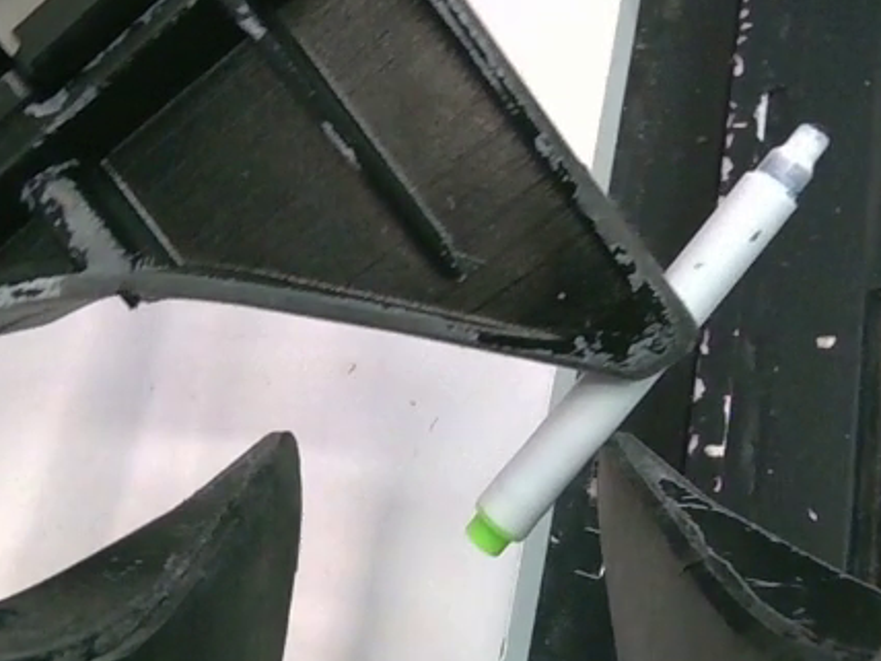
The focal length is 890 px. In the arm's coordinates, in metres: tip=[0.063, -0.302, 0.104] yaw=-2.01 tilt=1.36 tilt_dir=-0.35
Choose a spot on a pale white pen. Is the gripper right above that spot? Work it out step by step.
Pale white pen: pixel (754, 211)
Spot straight below the gripper: (600, 567)
Error right in the picture: about 0.055 m
Error up in the picture: about 0.027 m
Picture right, in the arm's axes = (cos(yaw), sin(yaw)) = (cos(-2.01), sin(-2.01)) = (-0.425, -0.905)
Picture up, in the arm's axes = (-sin(yaw), cos(yaw)) = (0.905, -0.425)
Move = error right * picture right + error up * picture up = 0.055 * (-0.425, -0.905) + 0.027 * (0.905, -0.425) = (0.001, -0.061) m
Target = tip + move = (0.063, -0.302) + (0.001, -0.061) = (0.064, -0.363) m
Length of the move = sqrt(0.001^2 + (-0.061)^2) = 0.061 m
Lined up (within 0.02 m)? 0.061 >= 0.02, so no
